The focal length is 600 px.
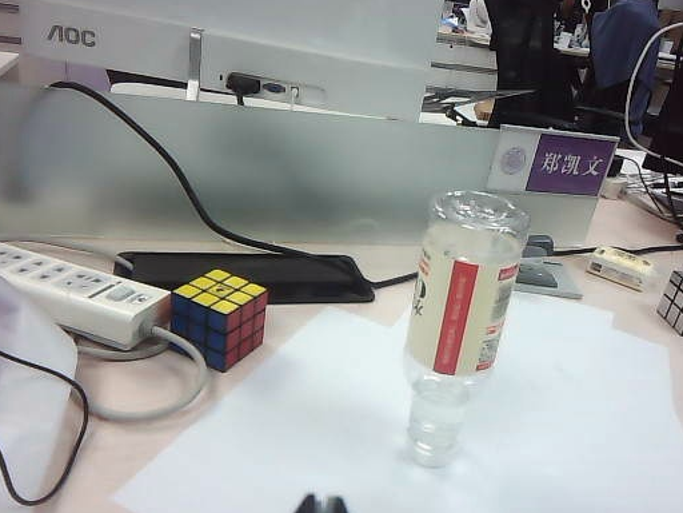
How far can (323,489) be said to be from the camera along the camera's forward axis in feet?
1.367

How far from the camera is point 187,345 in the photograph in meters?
0.500

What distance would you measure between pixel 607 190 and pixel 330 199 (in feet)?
2.121

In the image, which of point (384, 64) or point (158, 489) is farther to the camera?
point (384, 64)

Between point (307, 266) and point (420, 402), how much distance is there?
0.297 metres

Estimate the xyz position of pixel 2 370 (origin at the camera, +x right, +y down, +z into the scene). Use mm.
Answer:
(-231, 78, 431)

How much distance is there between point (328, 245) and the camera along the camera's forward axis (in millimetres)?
781

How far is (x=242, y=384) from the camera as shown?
50.8 cm

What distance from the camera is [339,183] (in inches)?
29.62

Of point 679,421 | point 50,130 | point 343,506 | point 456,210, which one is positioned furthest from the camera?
point 50,130

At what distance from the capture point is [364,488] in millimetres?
420

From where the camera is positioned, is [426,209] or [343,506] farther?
[426,209]

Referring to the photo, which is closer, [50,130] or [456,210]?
[456,210]

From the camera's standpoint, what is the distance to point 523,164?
787mm

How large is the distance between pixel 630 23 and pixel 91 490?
3.535 m

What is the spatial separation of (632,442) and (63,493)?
17.07 inches

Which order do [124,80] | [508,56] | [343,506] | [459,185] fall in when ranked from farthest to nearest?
[508,56] → [124,80] → [459,185] → [343,506]

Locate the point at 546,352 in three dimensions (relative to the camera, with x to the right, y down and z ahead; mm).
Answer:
(211, 99, 612)

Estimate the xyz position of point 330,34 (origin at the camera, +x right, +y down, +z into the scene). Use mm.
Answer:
(-14, -294, 808)

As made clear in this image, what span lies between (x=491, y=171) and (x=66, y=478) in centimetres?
59.2

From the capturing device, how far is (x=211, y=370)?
0.520 meters

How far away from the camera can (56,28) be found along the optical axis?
81.4cm

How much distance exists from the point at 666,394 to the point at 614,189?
0.660m
